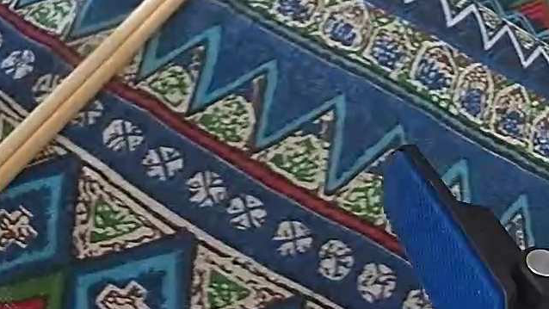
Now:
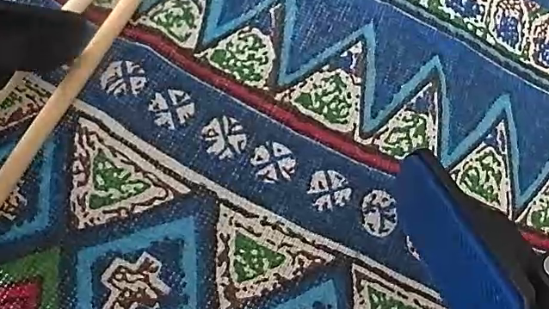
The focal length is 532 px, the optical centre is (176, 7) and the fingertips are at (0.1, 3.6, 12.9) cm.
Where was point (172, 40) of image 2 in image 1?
[166, 105]
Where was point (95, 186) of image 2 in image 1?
[94, 224]
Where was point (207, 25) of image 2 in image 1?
[198, 92]
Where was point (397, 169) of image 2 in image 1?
[354, 221]
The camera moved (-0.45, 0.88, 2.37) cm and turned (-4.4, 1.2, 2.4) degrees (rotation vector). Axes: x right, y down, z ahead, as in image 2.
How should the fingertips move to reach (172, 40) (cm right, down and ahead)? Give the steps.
Match in image 1: (166, 105)
Lens distortion: small
Without the rotation = (166, 105) rotated by (4.4, -1.2, -2.4) degrees = (158, 64)
Parallax in y = 64 − 40 = 24 px
Pixels from centre = 64 − 7 = 57 px
Depth = (focal length × move down − pixels from centre × move ahead) / parallax = (532 × 0.88 − 57 × 2.37) / 24 = (468.16 − 135.09) / 24 = 333.07 / 24 = 13.9 cm
Right of the camera = (x − centre x) × depth / focal length = (172 − 176) × 13.9 / 532 = -0.1 cm
Down from the camera = (y − centre y) × depth / focal length = (40 − 7) × 13.9 / 532 = 0.9 cm
Offset = (right, down, depth) − fingertips = (-0.1, 0.9, 13.9) − (0.1, 3.6, 12.9) = (-0.2, -2.7, 1.0) cm
Between the fingers? no
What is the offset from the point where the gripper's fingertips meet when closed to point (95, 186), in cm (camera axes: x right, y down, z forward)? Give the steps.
Match in image 1: (94, 224)
Lens distortion: too large to triangulate
Depth by eye ≈ 11.7 cm
Right of the camera ≈ -1.9 cm
Down from the camera ≈ 4.1 cm
Offset = (right, down, depth) − fingertips = (-1.9, 4.1, 11.7) − (0.1, 3.6, 12.9) = (-2.0, 0.5, -1.2) cm
Between the fingers? yes
